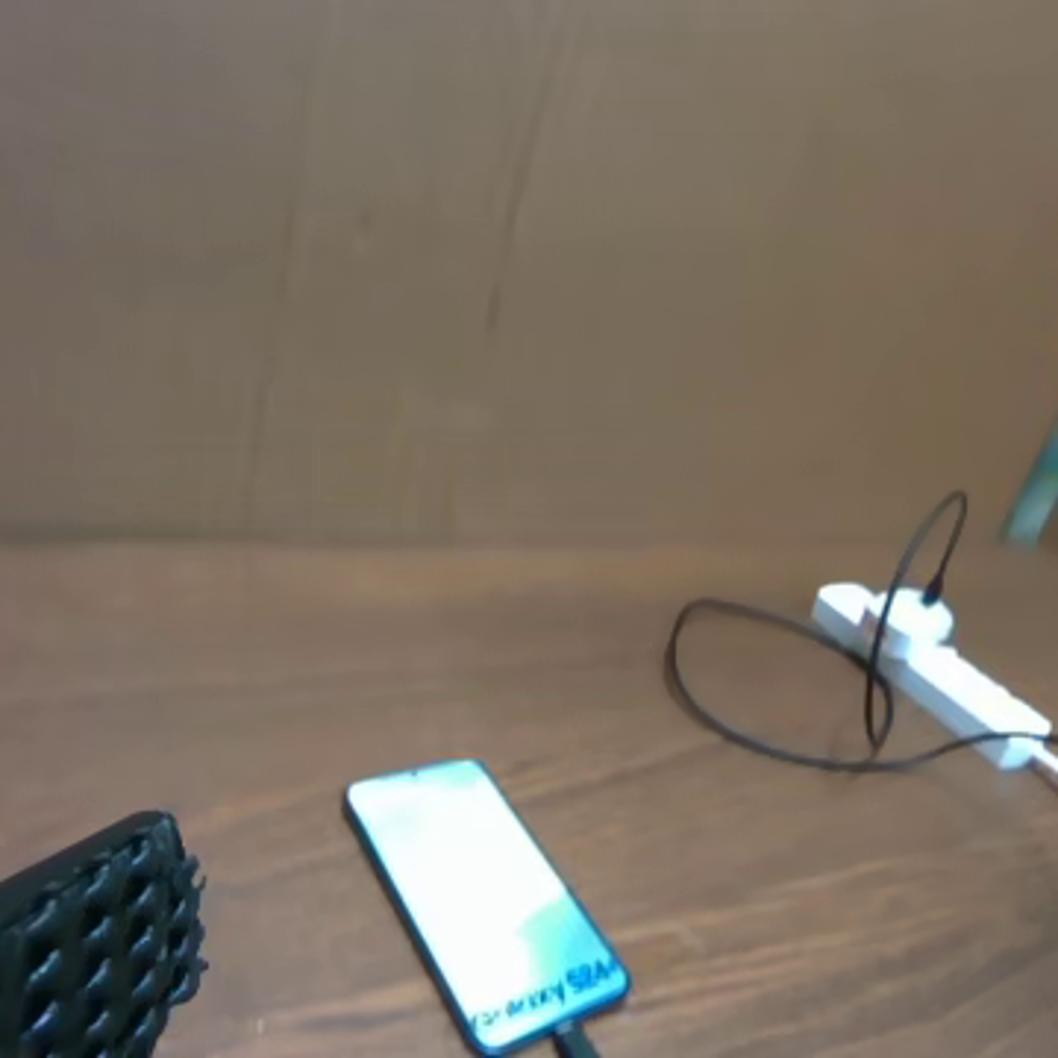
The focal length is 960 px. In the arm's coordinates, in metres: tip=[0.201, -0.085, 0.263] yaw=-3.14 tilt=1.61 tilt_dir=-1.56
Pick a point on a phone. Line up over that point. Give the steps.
Phone: at (518, 953)
Spot straight below the gripper: below the image
Error right in the image ≈ 0.017 m
Error up in the image ≈ 0.227 m
Image right, in the arm's axes = (cos(yaw), sin(yaw)) = (cos(-3.14), sin(-3.14)) = (-1.000, -0.002)
Image up, in the arm's axes = (-sin(yaw), cos(yaw)) = (0.002, -1.000)
Move = error right * image right + error up * image up = 0.017 * (-1.000, -0.002) + 0.227 * (0.002, -1.000) = (-0.017, -0.227) m
Goal = tip + move = (0.201, -0.085) + (-0.017, -0.227) = (0.184, -0.312) m
Distance to move = sqrt((-0.017)^2 + (-0.227)^2) = 0.228 m
Lined up already (within 0.02 m)? 0.228 >= 0.02, so no
